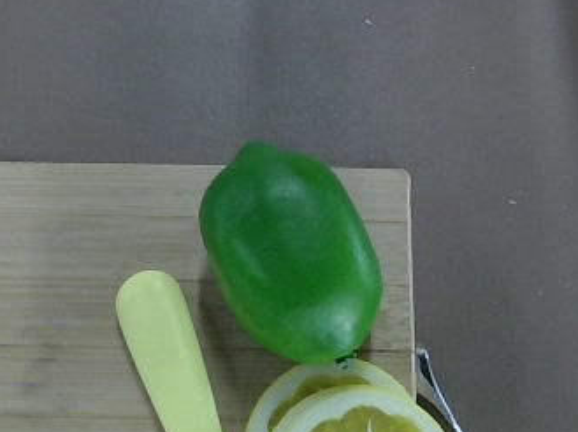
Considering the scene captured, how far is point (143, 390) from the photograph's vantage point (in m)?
0.268

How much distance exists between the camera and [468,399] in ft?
0.925

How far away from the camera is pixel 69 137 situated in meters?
0.310

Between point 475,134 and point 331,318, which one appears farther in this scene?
point 475,134

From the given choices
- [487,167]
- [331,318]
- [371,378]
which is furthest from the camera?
[487,167]

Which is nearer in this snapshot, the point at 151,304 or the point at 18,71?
the point at 151,304

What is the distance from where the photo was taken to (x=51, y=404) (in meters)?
0.268

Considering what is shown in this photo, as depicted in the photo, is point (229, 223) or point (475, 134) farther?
point (475, 134)

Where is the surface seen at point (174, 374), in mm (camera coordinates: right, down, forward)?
(-36, 50, 261)

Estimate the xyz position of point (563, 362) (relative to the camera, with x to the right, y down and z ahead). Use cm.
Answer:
(9.7, 5.2, 28.5)

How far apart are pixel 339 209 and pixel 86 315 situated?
3.79 inches

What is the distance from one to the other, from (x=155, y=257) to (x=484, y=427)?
0.416ft

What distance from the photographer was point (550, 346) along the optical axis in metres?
0.287

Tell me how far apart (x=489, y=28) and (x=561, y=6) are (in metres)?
0.032

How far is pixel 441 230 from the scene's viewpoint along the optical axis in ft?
0.981

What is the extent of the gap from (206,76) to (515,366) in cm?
15.8

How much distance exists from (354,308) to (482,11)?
15.4 centimetres

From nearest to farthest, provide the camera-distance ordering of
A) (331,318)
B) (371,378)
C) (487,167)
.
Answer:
(331,318) → (371,378) → (487,167)

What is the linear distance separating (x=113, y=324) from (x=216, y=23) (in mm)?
126

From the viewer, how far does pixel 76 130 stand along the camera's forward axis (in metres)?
0.310

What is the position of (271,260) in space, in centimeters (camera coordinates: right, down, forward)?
(-0.5, 1.3, 23.2)

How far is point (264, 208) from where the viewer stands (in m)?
0.236

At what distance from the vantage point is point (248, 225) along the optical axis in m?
0.236
